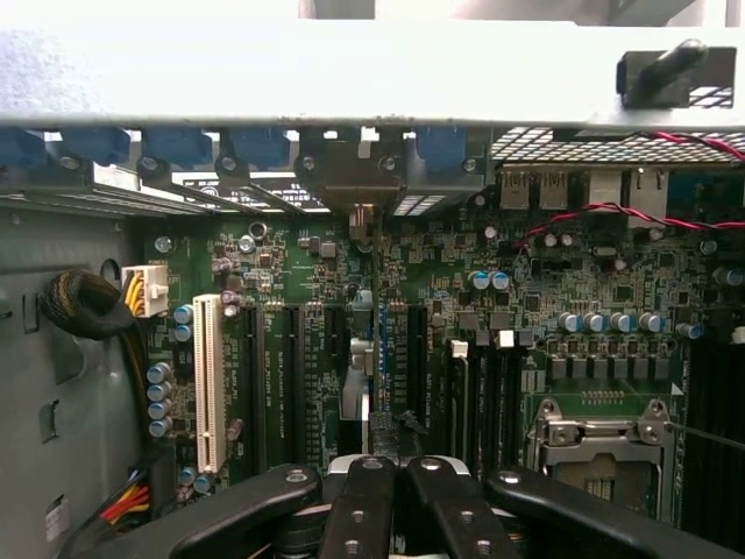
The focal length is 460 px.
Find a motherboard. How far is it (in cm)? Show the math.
Pixel: (531, 348)
Edges: (148, 327), (688, 349)
Size in the image = √((688 − 148)² + (349 − 327)²) = 540 px
Real size ≈ 27.3 cm
Distance from the camera = focal length × real size / size in the image = 460 × 27.3 / 540 = 23.3 cm
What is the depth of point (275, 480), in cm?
9.8
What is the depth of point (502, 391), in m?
0.229
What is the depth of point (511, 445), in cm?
23.1
